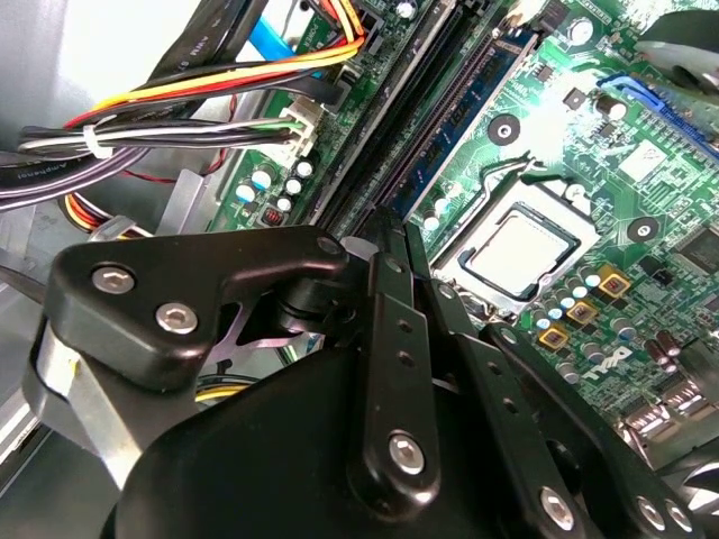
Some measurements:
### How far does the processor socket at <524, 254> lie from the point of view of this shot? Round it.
approximately 19 centimetres

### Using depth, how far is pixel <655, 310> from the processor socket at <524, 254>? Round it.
approximately 7 centimetres

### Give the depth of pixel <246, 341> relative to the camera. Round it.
approximately 11 centimetres

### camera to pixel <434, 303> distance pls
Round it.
approximately 12 centimetres

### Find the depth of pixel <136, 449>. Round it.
approximately 6 centimetres

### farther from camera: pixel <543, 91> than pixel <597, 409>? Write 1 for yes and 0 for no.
0

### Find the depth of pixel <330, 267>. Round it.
approximately 11 centimetres

